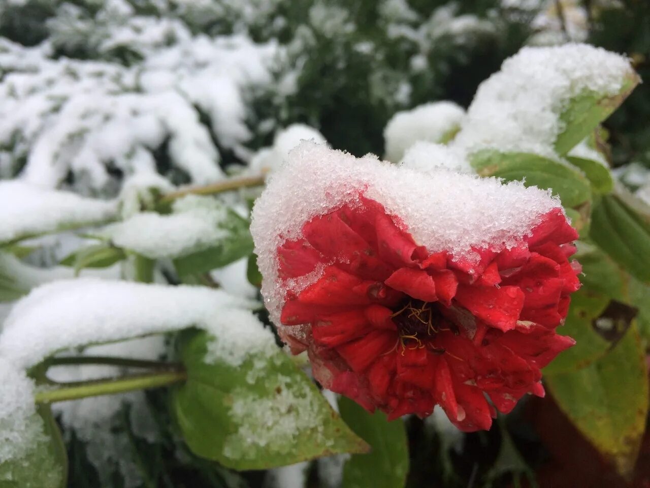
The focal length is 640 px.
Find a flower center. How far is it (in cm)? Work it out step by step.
Location: (416, 322)
Opposite edges: (411, 346), (420, 300)
Apparent span = √((420 − 411)² + (346 − 300)²) = 47 px
Physical span ≈ 1.0 cm
Depth = focal length × physical span / apparent span = 640 × 1.0 / 47 = 13.6 cm
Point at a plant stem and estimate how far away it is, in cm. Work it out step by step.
Location: (109, 386)
Opposite edges: (35, 397), (186, 374)
Apparent span = √((186 − 35)² + (397 − 374)²) = 153 px
Physical span ≈ 4.3 cm
Depth = focal length × physical span / apparent span = 640 × 4.3 / 153 = 18.0 cm
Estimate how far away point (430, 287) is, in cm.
12.4
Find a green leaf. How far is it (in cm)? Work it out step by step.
Location: (254, 411)
Opposite edges: (182, 386), (365, 450)
Apparent span = √((365 − 182)² + (450 − 386)²) = 194 px
Physical span ≈ 5.1 cm
Depth = focal length × physical span / apparent span = 640 × 5.1 / 194 = 16.8 cm
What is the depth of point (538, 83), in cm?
19.5
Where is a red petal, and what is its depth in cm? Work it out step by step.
Location: (535, 344)
Opposite edges: (496, 340), (573, 345)
Apparent span = √((573 − 496)² + (345 − 340)²) = 77 px
Physical span ≈ 1.6 cm
Depth = focal length × physical span / apparent span = 640 × 1.6 / 77 = 13.3 cm
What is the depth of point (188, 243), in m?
0.208
